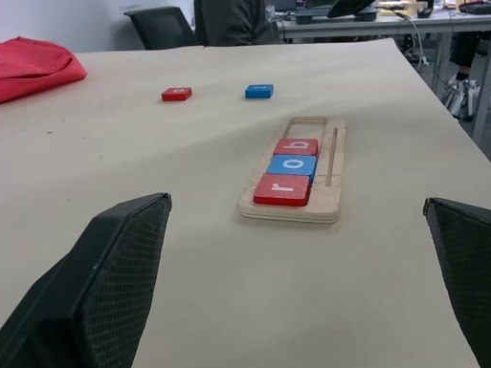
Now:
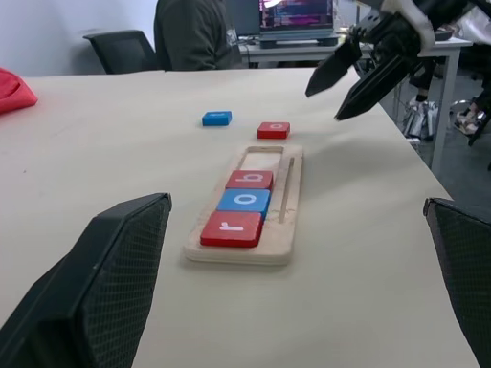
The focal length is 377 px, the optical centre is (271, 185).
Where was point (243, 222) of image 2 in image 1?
[293, 183]
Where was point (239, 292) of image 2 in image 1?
[291, 246]
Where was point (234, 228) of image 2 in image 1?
[285, 189]
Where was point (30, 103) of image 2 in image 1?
[80, 77]
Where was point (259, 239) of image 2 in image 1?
[308, 199]
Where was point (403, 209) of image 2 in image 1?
[447, 178]
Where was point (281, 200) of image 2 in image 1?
[327, 165]
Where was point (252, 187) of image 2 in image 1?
[299, 154]
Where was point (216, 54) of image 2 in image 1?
[254, 30]
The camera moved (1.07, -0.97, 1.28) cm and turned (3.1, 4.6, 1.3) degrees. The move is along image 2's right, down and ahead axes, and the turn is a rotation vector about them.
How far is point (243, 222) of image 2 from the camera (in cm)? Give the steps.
Same point in image 1: (293, 183)
Lens distortion: small
Corrected for the turn = (293, 183) rotated by (-3.1, -4.6, -1.3) degrees = (263, 203)
Disparity in x = 263 − 243 = 20 px
Pixels from centre = 263 − 271 = -8 px
Depth = (focal length × move right − pixels from centre × move ahead) / disparity = (377 × 1.07 − (-8) × 1.28) / 20 = (403.39 − (-10.24)) / 20 = 413.63 / 20 = 20.7 cm
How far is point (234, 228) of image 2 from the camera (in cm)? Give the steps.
Same point in image 1: (285, 189)
Lens distortion: small
Corrected for the turn = (285, 189) rotated by (-3.1, -4.6, -1.3) degrees = (255, 209)
Disparity in x = 255 − 234 = 21 px
Pixels from centre = 255 − 271 = -16 px
Depth = (focal length × move right − pixels from centre × move ahead) / disparity = (377 × 1.07 − (-16) × 1.28) / 21 = (403.39 − (-20.48)) / 21 = 423.87 / 21 = 20.2 cm
